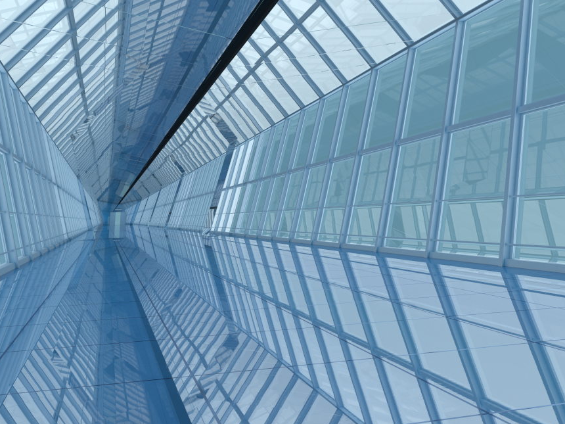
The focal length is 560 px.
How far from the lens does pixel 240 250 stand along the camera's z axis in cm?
1400

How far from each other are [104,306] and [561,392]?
13.2ft

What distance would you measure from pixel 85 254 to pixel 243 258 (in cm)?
470

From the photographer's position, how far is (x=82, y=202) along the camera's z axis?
2442 cm

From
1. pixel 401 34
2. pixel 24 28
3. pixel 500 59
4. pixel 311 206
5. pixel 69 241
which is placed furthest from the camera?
pixel 500 59

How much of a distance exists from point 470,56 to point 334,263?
131 feet

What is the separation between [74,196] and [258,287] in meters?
19.6

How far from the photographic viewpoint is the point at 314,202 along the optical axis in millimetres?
34006

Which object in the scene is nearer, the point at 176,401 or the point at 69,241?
the point at 176,401

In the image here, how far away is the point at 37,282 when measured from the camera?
7814 mm

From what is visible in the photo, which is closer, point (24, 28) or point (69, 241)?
point (24, 28)

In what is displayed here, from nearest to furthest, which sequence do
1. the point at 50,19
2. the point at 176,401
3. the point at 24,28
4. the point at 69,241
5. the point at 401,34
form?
the point at 176,401 → the point at 50,19 → the point at 24,28 → the point at 401,34 → the point at 69,241

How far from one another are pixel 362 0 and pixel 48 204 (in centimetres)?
1518

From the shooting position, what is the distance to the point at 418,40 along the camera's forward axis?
12218 mm

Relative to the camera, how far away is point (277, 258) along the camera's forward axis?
1131 cm

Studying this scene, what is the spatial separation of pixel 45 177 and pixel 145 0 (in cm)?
1348

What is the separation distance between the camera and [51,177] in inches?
854

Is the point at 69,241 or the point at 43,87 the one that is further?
the point at 69,241

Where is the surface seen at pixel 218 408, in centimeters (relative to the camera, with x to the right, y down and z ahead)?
(-27, 76, 266)

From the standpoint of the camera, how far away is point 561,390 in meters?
2.81

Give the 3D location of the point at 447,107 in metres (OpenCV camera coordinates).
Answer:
(3.16, -1.93, 10.67)

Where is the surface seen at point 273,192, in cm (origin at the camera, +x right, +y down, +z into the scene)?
(-56, -126, 3707)

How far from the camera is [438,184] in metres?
10.6
